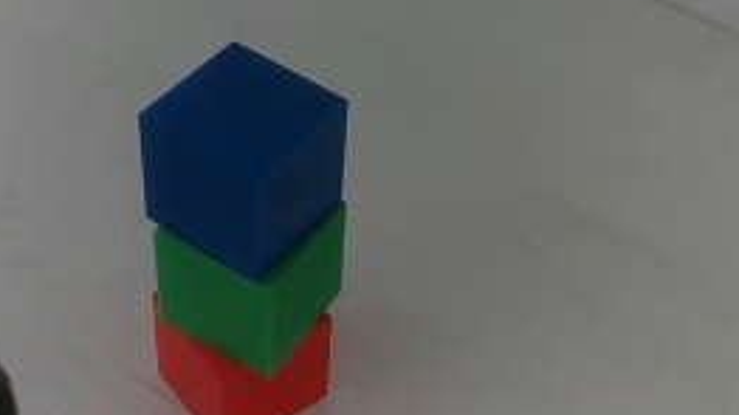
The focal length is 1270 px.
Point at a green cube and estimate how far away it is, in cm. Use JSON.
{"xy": [246, 314], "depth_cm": 44.6}
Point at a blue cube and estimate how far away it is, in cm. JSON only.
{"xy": [241, 131], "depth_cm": 41.1}
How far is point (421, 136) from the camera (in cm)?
62.7
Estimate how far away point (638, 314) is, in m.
0.56
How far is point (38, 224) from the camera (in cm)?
57.8
